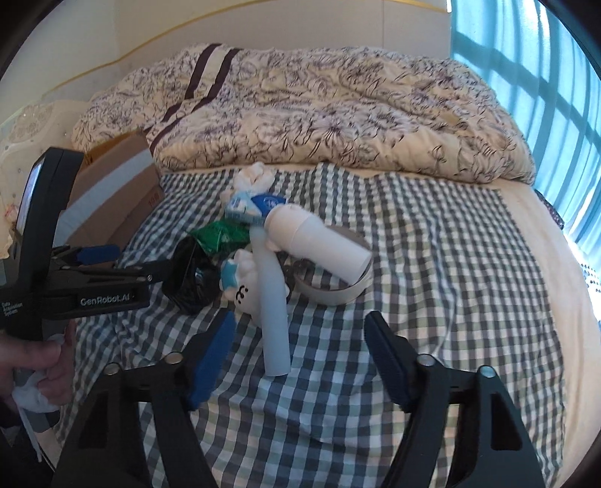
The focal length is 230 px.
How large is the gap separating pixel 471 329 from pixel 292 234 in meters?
0.196

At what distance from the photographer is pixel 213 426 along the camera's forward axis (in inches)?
5.31

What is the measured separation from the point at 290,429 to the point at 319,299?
0.117 m

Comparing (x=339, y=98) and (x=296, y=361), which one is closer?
(x=296, y=361)

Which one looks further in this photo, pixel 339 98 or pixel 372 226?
pixel 339 98

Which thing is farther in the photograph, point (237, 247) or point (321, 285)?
point (237, 247)

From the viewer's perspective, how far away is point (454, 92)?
0.366m

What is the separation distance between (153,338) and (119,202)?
20.9cm

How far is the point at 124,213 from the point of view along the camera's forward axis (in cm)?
27.3

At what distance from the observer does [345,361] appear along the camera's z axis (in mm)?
173

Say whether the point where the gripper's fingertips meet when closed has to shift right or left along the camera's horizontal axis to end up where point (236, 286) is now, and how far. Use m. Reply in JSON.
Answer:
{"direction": "left", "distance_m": 0.058}

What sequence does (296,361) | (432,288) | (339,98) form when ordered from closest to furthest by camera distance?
(296,361), (432,288), (339,98)

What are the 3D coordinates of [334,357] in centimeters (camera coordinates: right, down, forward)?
(2.9, 8.7, 17.7)

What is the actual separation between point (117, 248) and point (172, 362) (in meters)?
0.208

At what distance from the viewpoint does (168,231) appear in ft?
0.996

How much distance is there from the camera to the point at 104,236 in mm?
237

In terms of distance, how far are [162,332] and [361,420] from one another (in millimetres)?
198

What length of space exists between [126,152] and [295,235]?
11.81 inches

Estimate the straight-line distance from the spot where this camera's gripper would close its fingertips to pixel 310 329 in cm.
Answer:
7.2

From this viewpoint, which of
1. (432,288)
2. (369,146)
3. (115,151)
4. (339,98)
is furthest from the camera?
(339,98)

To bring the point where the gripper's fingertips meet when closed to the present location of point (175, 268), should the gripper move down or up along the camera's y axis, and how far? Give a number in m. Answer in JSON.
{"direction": "up", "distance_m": 0.020}

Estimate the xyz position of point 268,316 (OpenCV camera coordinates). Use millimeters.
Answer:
(-24, 50, 176)

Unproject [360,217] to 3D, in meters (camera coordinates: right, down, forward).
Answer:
(0.077, -0.045, 0.291)

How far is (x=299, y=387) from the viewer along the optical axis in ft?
0.517

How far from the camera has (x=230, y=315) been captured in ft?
0.355

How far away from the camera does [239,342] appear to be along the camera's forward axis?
0.639 feet

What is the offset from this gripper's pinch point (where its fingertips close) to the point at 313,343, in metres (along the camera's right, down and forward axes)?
(0.010, 0.041, 0.057)
